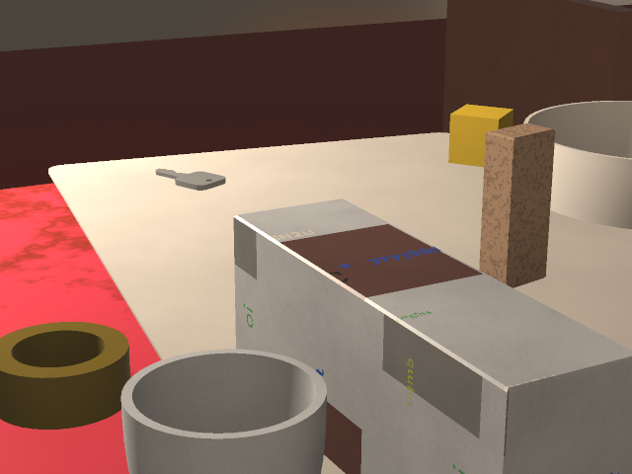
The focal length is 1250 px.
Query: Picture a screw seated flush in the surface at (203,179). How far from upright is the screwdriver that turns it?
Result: 2 degrees
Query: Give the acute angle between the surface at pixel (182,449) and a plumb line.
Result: 0 degrees
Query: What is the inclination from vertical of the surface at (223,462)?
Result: 1 degree
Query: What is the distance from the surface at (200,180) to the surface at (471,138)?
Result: 16.1 cm
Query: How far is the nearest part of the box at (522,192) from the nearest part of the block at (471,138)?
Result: 17.0 cm
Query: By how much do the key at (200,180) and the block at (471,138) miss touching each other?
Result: 13.6 cm
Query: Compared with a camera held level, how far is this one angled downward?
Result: 19 degrees
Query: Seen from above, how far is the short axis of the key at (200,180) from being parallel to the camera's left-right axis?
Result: 52 degrees
